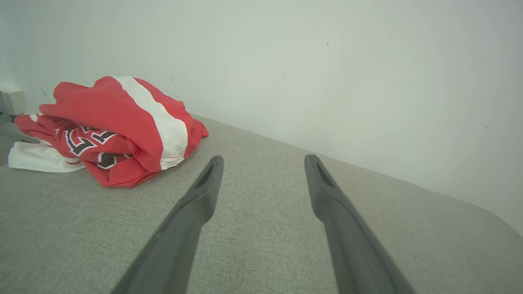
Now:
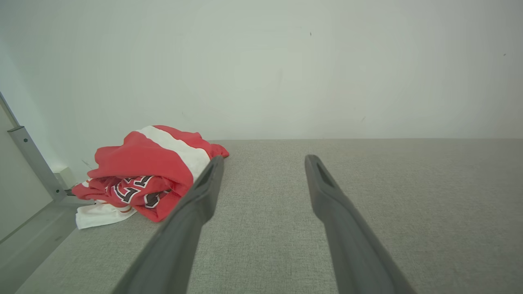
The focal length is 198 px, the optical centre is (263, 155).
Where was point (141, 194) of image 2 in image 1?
[96, 150]
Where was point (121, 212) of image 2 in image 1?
[66, 163]
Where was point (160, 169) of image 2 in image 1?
[127, 129]
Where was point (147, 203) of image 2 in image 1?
[100, 162]
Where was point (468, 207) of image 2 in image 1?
[422, 258]
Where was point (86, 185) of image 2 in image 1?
[34, 119]
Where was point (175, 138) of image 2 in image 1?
[156, 99]
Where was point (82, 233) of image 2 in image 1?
[12, 173]
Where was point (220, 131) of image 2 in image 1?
[205, 108]
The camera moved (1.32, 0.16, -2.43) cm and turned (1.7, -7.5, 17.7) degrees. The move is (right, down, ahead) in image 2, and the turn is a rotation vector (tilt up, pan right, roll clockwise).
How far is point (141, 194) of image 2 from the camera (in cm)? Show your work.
In image 1: (96, 150)
Lens distortion: too large to triangulate
Estimated depth ≈ 26.2 cm
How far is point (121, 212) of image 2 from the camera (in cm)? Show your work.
In image 1: (66, 163)
Lens distortion: too large to triangulate
Estimated depth ≈ 29.5 cm
